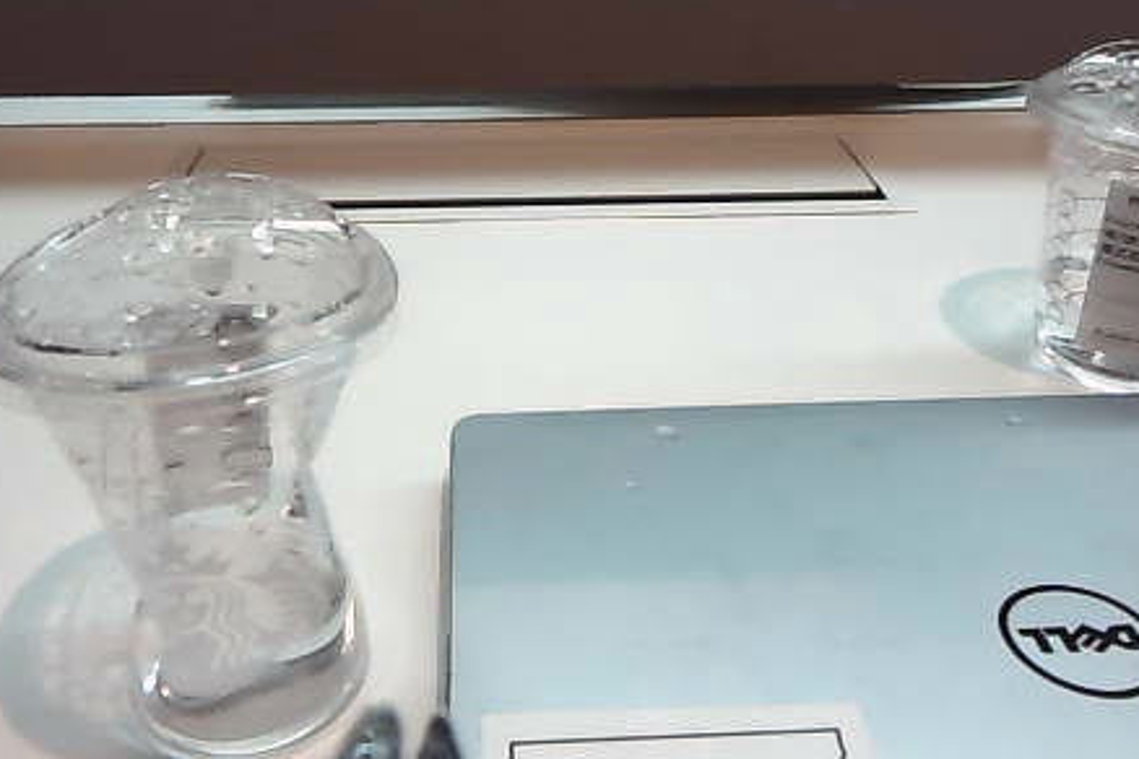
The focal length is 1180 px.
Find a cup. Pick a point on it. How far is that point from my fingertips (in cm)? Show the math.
Where the fingertips would meet: pixel (408, 757), depth ≈ 9.5 cm
Cup: pixel (180, 331), depth ≈ 24.9 cm
Forward = object depth - fingertip depth = 24.9 - 9.5 = 15.4 cm
Right of the fingertips ≈ -6.3 cm
Down from the fingertips ≈ -2.8 cm
Total distance = sqrt(forward^2 + right^2 + down^2) = sqrt(15.4^2 + (-6.3)^2 + (-2.8)^2) = 16.9 cm
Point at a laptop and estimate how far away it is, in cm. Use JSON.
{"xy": [1064, 599], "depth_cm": 31.9}
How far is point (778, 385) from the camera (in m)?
0.455
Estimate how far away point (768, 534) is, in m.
0.343
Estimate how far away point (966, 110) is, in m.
0.745
